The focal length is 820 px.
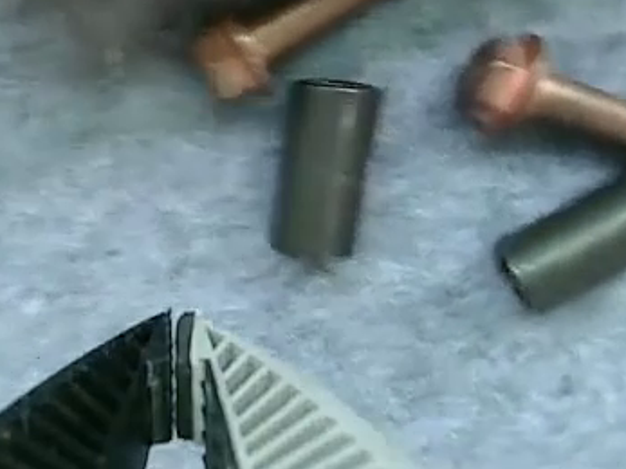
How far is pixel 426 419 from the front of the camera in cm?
17.8

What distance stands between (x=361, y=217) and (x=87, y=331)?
6.1cm

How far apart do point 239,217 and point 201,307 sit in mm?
21

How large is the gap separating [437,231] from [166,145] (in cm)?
5.6

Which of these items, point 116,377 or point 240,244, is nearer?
point 116,377

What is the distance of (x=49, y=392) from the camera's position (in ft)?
0.344

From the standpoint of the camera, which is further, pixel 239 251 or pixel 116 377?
pixel 239 251

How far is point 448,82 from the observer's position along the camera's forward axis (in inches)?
6.27

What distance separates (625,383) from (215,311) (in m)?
0.084

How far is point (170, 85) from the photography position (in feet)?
0.507

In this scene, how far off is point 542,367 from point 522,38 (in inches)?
2.61

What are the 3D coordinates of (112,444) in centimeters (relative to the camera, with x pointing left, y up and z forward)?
(2.4, -2.6, 9.9)

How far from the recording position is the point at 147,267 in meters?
0.163

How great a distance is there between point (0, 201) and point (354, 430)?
0.303 feet

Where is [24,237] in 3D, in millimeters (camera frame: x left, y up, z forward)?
(58, -1, 160)

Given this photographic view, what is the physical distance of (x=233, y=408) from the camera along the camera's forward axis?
0.344ft

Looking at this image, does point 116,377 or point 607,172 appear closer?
point 116,377

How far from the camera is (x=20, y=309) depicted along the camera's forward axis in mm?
164

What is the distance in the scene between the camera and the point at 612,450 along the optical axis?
182 mm

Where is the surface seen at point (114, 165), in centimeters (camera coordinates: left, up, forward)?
(3.9, 1.4, 15.7)

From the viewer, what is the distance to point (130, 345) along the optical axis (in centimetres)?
11.9
